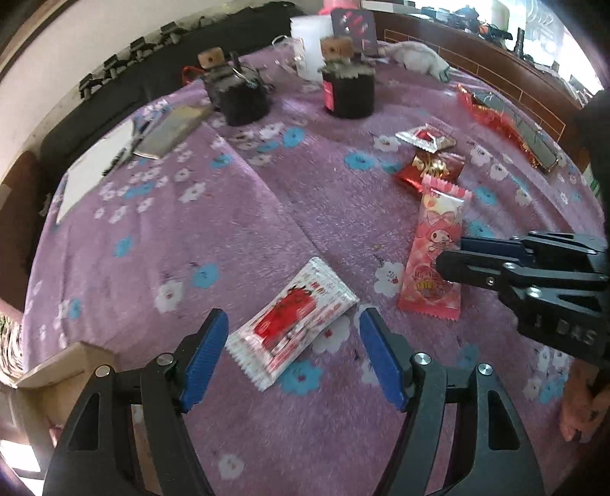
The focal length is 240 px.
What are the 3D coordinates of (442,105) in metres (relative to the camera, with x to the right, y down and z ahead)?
(0.188, -0.183, 0.211)

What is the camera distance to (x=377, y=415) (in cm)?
9.8

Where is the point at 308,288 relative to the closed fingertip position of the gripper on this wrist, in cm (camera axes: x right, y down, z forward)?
(0.8, -1.3, 0.0)

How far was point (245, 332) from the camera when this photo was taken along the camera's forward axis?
0.424 ft

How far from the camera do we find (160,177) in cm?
22.3

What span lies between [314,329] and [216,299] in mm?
66

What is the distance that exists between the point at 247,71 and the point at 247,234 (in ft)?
0.687

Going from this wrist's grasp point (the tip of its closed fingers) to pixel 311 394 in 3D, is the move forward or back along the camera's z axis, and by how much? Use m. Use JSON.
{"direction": "back", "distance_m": 0.020}

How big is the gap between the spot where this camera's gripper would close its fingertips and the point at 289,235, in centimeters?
5.2

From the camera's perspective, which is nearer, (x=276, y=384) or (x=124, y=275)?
(x=276, y=384)

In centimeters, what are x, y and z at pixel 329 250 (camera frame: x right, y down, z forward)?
(2.3, 0.0, 14.9)

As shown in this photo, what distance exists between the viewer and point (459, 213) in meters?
0.124

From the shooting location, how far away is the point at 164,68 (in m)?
0.781

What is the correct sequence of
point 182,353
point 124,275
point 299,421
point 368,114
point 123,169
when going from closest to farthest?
point 182,353 → point 299,421 → point 124,275 → point 368,114 → point 123,169

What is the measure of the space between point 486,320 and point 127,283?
27.0cm

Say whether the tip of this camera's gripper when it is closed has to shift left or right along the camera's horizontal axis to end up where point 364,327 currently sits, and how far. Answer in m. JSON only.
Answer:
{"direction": "right", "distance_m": 0.034}

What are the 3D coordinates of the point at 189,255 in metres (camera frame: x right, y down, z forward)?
(-0.077, 0.003, 0.163)

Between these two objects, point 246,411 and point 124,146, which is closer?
point 246,411

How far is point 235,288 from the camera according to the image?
0.478 feet

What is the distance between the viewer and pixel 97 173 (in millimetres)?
271

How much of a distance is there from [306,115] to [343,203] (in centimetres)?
13.7

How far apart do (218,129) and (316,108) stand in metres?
0.120

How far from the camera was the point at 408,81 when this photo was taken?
0.251 meters

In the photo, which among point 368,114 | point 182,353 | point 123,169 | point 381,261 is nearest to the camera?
point 182,353

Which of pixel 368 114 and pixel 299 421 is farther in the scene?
pixel 368 114

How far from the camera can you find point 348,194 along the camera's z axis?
166 millimetres

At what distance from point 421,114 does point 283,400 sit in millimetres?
295
